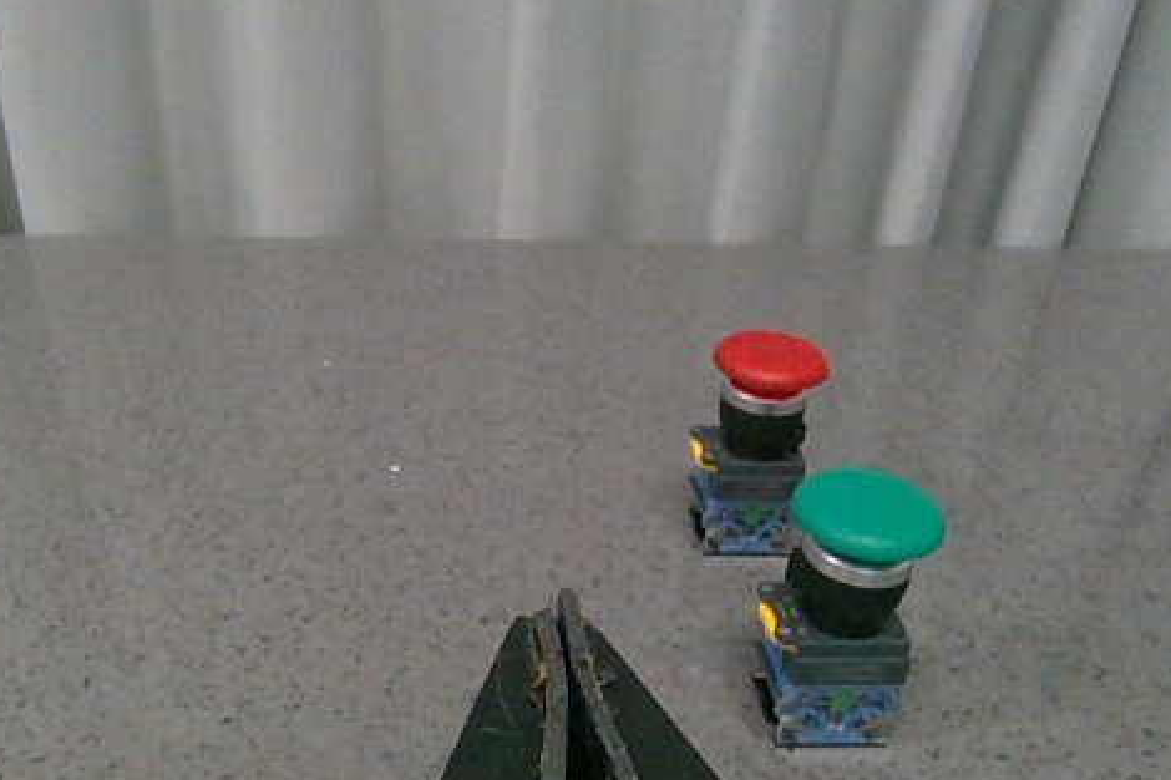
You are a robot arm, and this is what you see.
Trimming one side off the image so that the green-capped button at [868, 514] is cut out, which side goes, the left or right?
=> right
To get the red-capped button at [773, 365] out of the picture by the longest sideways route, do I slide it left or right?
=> left
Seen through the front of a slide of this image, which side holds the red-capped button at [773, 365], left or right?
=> right
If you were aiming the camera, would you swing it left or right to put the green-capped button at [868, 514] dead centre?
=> right
